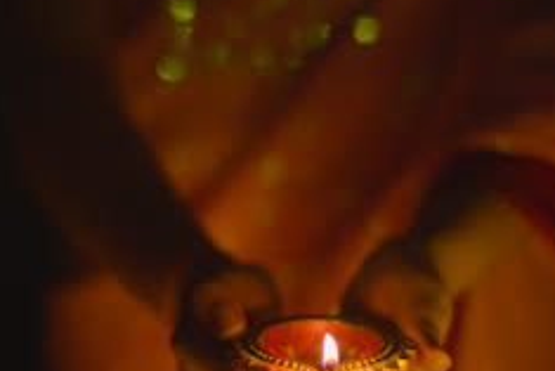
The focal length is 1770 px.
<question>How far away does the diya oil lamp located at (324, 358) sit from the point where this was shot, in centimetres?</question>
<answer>Approx. 74.8 centimetres</answer>
